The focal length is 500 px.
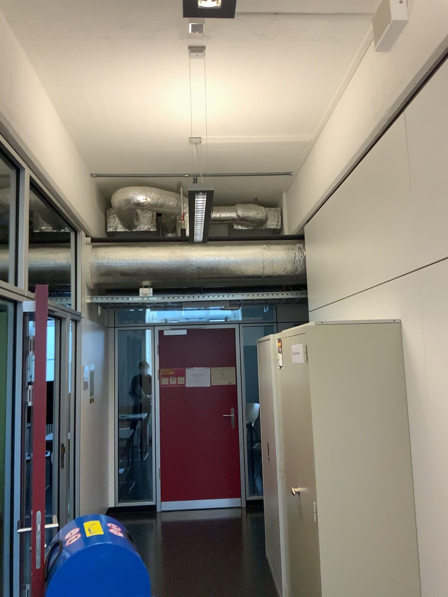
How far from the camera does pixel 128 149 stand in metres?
4.30

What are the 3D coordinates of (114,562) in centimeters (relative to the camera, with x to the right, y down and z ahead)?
(-40, 99, 183)

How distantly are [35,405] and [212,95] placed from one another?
2.39m

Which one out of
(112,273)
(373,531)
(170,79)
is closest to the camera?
(373,531)

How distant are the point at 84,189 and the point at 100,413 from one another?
2.14 m

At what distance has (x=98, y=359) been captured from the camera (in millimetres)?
4984

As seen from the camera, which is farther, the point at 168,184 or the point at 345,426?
the point at 168,184

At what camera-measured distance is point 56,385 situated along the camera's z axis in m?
3.97

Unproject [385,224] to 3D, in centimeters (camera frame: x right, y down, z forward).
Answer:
(91, -38, 281)

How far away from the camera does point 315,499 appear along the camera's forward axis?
100 inches

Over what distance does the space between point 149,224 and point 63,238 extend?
2.80ft

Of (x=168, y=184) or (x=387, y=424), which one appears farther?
(x=168, y=184)

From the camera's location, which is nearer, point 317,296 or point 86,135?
point 86,135

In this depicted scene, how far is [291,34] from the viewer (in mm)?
2854

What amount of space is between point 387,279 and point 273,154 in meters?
2.12

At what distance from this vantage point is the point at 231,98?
3.49 m

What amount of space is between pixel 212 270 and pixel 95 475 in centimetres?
224

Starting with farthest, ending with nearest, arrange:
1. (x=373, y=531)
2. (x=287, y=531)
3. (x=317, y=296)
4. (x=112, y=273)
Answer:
(x=112, y=273) → (x=317, y=296) → (x=287, y=531) → (x=373, y=531)

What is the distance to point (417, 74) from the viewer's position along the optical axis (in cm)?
232

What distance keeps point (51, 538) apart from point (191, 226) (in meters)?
2.01

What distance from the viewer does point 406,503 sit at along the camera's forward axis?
2510 millimetres

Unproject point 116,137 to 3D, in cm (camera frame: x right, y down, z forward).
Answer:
(-87, -126, 406)

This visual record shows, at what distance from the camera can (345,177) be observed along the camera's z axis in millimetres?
3479
